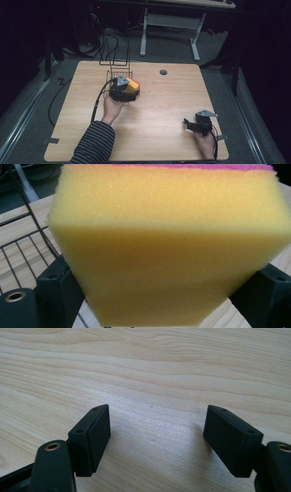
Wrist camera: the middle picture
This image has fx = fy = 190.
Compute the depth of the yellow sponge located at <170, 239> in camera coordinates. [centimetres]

Its depth is about 4.9 cm.

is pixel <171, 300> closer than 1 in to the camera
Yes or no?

no

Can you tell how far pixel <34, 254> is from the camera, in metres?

0.274 m, roughly.

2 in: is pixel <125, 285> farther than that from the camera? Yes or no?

yes

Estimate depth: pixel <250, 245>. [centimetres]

I'd estimate 5.2 cm.

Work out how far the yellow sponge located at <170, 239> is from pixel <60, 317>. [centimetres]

I'd say 5.1 cm.

